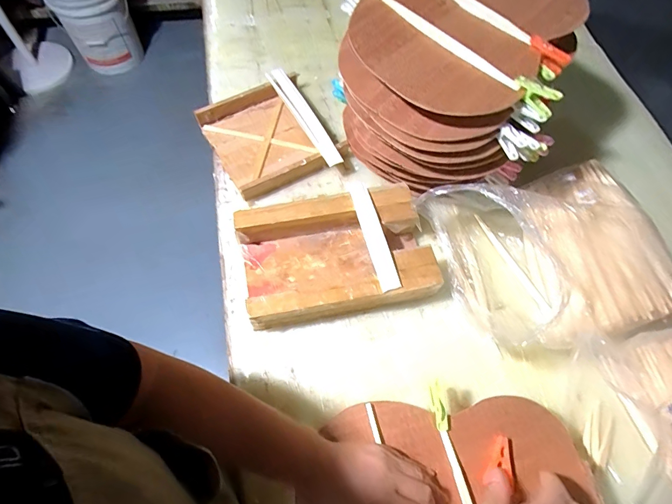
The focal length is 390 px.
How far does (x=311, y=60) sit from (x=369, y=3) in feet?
0.938

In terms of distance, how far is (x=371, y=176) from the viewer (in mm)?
688

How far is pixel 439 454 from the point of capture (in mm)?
438

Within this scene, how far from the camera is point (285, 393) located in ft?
1.708

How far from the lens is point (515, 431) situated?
0.454 metres

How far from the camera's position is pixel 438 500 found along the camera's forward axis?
1.365ft

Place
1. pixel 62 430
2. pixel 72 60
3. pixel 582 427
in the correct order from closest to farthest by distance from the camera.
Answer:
pixel 62 430 → pixel 582 427 → pixel 72 60

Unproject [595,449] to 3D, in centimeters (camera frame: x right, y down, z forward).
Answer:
(33.4, 25.3, 49.8)

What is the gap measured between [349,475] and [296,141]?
542mm

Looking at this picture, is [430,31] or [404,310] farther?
[404,310]

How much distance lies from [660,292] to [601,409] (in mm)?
178

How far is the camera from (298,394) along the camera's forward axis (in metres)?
0.520

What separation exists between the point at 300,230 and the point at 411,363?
0.261 meters

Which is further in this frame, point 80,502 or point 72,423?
point 72,423

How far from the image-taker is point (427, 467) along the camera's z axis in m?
0.433

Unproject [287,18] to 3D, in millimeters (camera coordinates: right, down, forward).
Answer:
(-104, -504, 836)

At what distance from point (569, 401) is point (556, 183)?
0.315 m

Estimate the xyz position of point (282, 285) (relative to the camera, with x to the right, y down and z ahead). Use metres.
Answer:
(-0.079, 0.050, 0.574)

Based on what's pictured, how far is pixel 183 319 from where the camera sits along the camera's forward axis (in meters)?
2.142

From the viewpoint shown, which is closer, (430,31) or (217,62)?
(430,31)

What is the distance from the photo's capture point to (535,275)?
597mm

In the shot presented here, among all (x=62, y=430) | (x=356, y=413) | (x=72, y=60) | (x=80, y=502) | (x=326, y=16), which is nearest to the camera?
(x=80, y=502)

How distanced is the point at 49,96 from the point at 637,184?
227.6 centimetres
